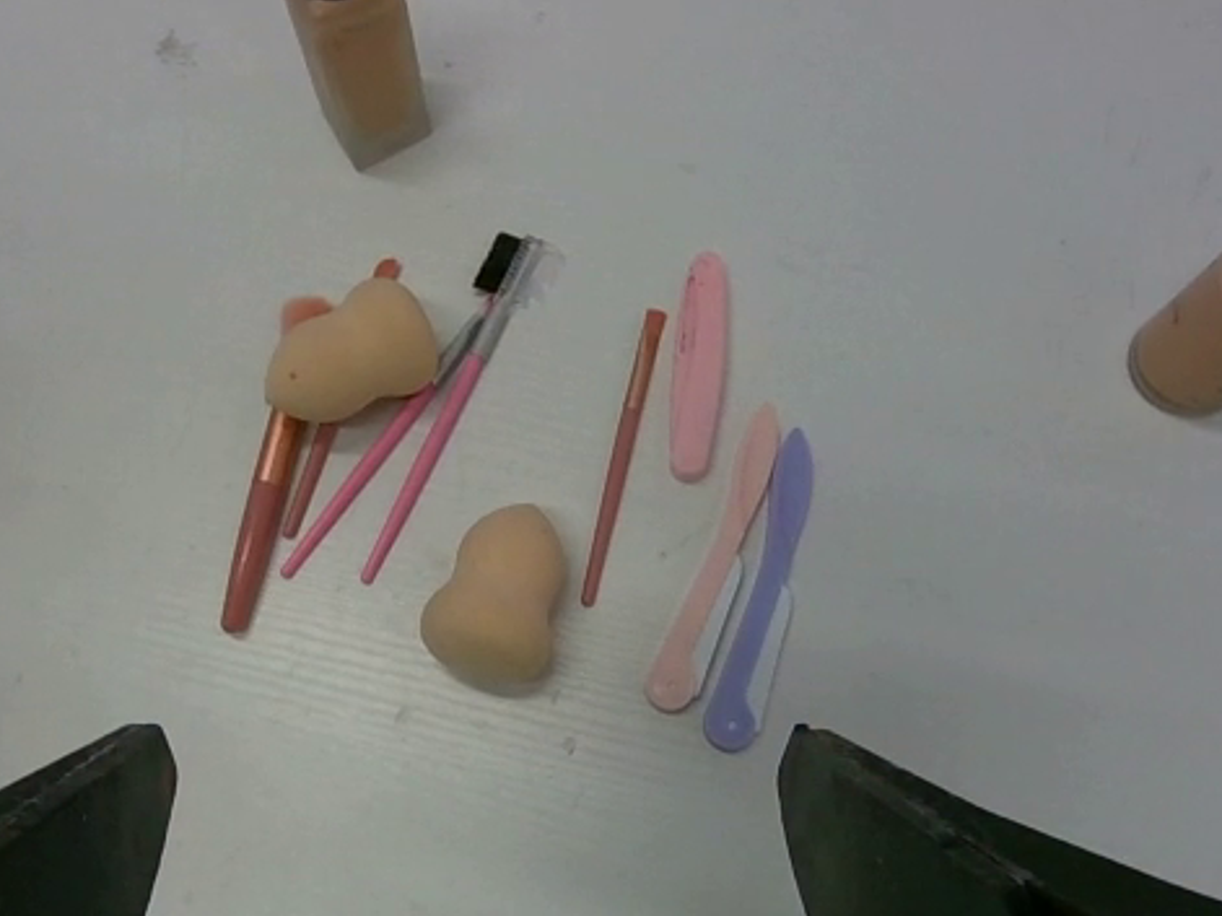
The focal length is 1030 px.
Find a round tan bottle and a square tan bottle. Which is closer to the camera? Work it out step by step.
Round tan bottle: at (1215, 328), depth: about 28.4 cm
Square tan bottle: at (356, 73), depth: about 32.4 cm
Comparison: 28.4 < 32.4
Closer to the camera: round tan bottle
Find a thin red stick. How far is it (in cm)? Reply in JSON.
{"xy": [623, 455], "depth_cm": 33.0}
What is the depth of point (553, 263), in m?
0.350
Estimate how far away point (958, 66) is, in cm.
35.2
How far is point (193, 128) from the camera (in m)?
0.377
